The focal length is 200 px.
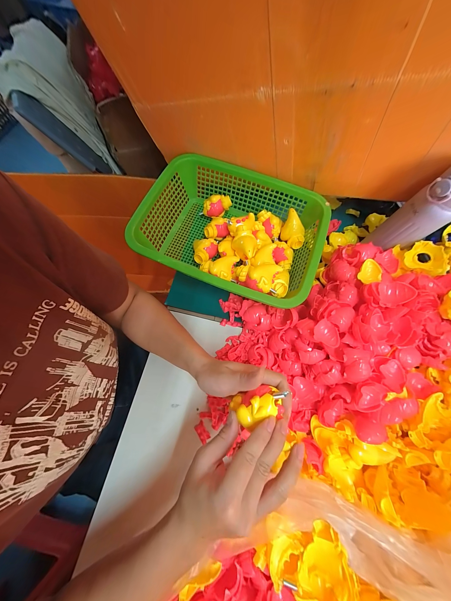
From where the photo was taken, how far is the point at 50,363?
225mm

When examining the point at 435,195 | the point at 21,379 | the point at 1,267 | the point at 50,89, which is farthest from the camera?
the point at 50,89

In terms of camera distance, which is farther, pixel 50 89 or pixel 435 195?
pixel 50 89

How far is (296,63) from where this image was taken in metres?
0.259

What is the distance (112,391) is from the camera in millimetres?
311

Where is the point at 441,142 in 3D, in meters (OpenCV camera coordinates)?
(0.297, -0.217, 0.273)

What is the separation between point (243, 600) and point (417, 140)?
0.656m

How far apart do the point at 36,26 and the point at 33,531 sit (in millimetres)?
1584

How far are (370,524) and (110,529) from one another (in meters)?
0.355

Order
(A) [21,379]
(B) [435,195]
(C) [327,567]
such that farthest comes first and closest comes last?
(B) [435,195]
(C) [327,567]
(A) [21,379]

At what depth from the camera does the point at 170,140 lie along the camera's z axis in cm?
40.7

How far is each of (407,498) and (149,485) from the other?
14.72 inches

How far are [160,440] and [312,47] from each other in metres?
0.568

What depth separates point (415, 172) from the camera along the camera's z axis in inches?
12.53

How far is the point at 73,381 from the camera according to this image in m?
0.256

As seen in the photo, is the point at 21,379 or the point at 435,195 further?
the point at 435,195

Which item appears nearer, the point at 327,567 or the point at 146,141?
the point at 327,567

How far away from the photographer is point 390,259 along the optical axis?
14.38 inches

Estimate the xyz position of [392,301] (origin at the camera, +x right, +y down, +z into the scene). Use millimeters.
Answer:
(260, 2, 308)

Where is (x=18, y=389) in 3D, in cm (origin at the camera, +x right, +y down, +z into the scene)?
(-21.1, 9.1, 20.2)

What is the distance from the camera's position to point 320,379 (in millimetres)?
318

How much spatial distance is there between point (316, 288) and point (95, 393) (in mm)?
418

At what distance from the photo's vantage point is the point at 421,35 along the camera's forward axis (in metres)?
0.200
